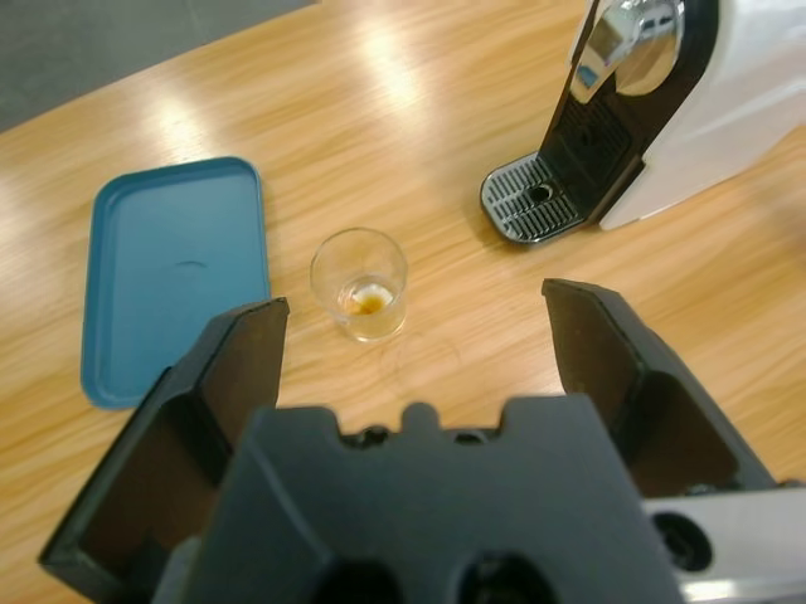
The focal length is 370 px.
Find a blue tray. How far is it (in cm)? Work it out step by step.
Position in the image: (178, 239)
Endpoints: (87, 289), (267, 275)
Span in the image = sqrt((267 - 87)^2 + (289 - 275)^2) = 181 px
True span: about 16.9 cm
Distance = focal length * true span / span in the image = 370 * 16.9 / 181 = 34.5 cm
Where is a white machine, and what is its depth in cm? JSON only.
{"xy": [684, 88], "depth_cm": 20.4}
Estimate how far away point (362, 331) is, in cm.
30.6
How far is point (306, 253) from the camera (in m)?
0.358
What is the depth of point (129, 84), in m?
0.417
